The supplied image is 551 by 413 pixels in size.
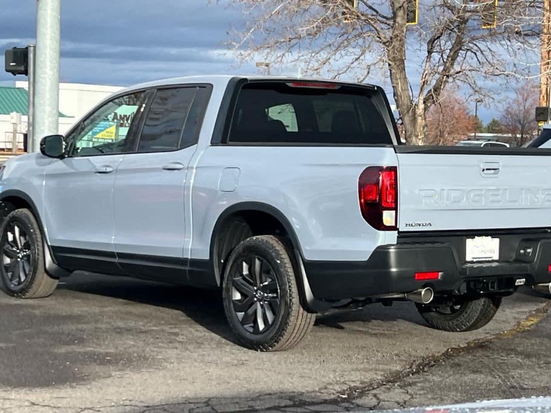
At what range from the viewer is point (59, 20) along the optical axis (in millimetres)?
12954

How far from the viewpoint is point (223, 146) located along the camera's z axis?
6.76 meters

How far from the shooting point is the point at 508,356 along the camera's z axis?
6.43 m

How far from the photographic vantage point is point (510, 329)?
755 cm

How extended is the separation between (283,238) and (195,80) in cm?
162

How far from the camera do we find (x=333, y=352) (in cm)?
649

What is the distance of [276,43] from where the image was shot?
25.9m

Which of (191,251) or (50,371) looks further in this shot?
(191,251)

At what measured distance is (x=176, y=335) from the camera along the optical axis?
7.03 metres

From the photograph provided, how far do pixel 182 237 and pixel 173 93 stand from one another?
1227mm

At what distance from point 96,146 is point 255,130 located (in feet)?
5.48

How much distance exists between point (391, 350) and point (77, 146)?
3.39 meters

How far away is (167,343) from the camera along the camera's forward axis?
6.75 meters

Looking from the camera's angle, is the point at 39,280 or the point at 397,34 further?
the point at 397,34

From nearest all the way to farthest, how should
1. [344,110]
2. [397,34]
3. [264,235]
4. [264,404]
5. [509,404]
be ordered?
[509,404], [264,404], [264,235], [344,110], [397,34]

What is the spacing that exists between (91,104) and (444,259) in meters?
67.6

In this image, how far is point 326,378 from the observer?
571 centimetres

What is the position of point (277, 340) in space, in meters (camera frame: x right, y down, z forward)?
(0.01, 0.88, 6.26)

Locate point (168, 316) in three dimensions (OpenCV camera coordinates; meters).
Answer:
(-0.89, 0.91, 7.87)

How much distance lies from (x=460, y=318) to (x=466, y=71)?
1990cm

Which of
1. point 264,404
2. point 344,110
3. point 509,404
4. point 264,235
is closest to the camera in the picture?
point 509,404

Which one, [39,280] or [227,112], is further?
[39,280]

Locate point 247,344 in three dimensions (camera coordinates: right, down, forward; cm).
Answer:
(-19, 94, 647)
